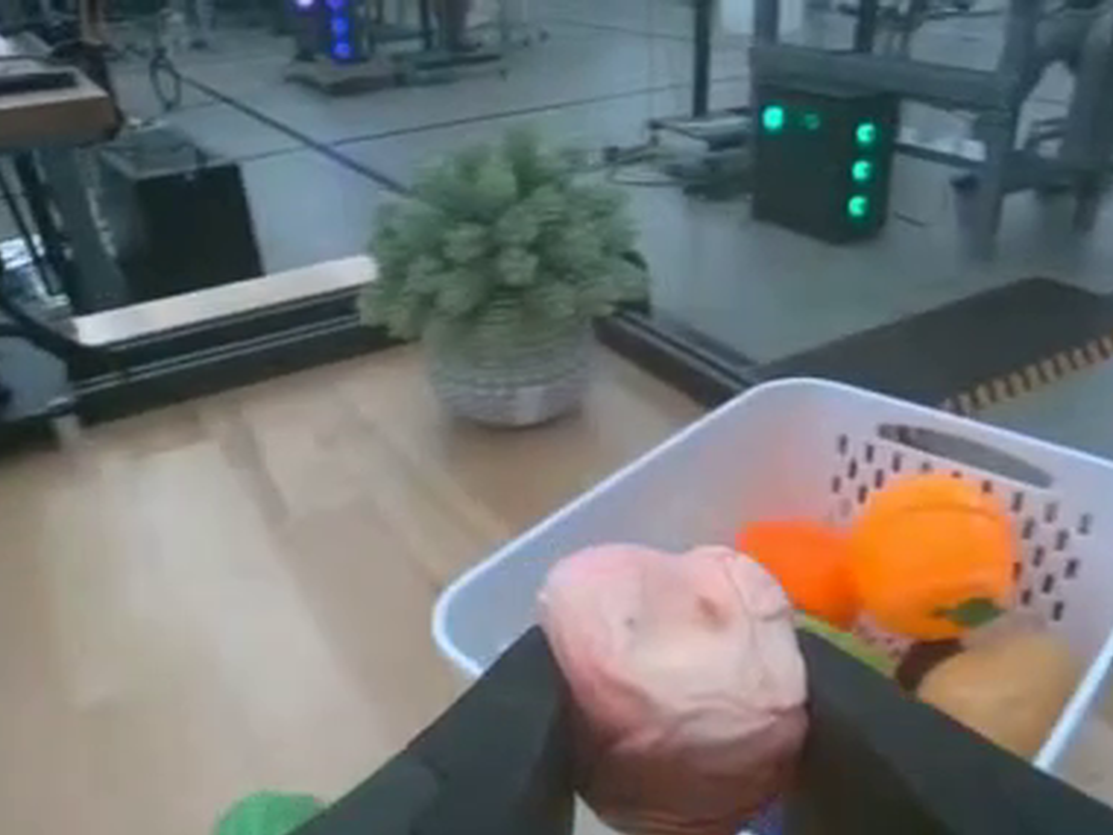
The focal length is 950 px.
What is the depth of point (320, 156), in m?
4.357
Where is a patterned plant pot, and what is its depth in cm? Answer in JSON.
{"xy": [514, 385], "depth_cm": 48.9}
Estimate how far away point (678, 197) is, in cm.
382.0
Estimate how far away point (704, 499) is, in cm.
34.7
